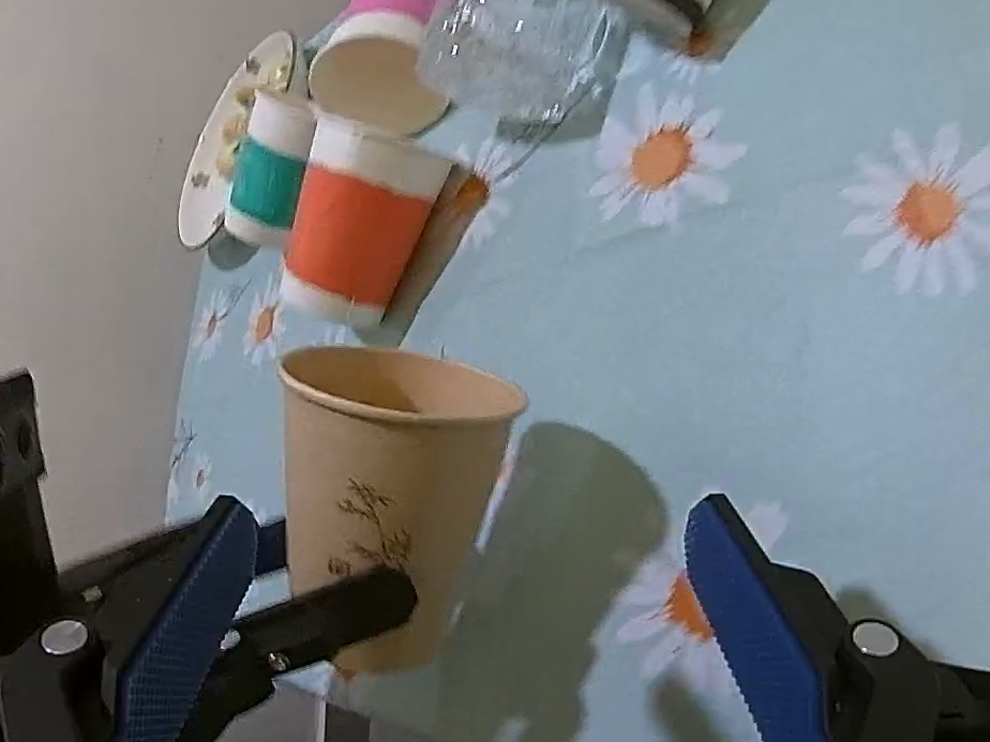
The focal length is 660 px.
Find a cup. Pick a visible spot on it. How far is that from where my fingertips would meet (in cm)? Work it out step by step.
Where the fingertips would meet: at (468, 519), depth ≈ 12.9 cm
Cup: at (396, 440), depth ≈ 15.3 cm
Forward = object depth - fingertip depth = 15.3 - 12.9 = 2.4 cm
Right of the fingertips ≈ -1.7 cm
Down from the fingertips ≈ -1.2 cm
Total distance = √(forward² + right² + down²) = √(2.4² + (-1.7)² + (-1.2)²) = 3.2 cm
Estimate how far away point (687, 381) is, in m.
0.202
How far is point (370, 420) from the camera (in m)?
0.152
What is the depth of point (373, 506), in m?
0.158
